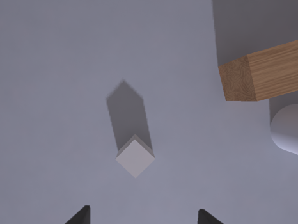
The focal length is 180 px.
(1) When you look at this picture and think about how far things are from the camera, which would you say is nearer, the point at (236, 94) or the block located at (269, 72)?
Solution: block located at (269, 72)
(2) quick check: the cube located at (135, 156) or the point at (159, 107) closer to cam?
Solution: cube located at (135, 156)
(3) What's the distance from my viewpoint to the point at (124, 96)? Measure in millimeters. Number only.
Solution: 255
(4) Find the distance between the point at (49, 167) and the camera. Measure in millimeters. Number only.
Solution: 254
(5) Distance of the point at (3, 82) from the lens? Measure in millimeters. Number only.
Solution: 242
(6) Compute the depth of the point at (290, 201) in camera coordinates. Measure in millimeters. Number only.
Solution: 282
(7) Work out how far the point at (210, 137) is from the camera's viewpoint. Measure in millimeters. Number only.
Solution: 267
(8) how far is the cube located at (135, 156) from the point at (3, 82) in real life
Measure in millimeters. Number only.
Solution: 213
